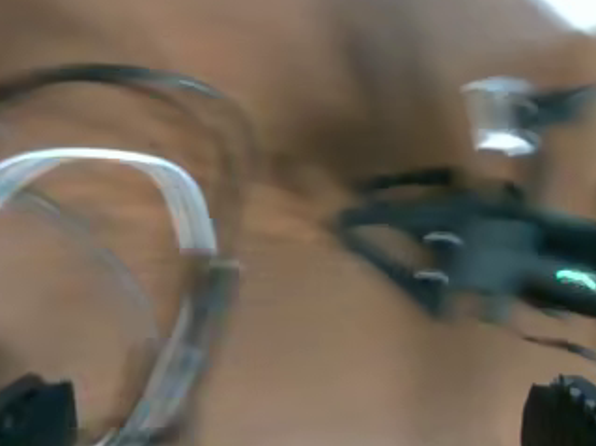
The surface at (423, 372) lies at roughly 50 cm from the camera.
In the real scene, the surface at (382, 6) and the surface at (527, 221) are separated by 26 cm, point to point.
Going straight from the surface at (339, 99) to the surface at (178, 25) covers 14 cm.
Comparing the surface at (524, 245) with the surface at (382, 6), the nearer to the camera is the surface at (524, 245).
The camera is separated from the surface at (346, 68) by 45 cm.
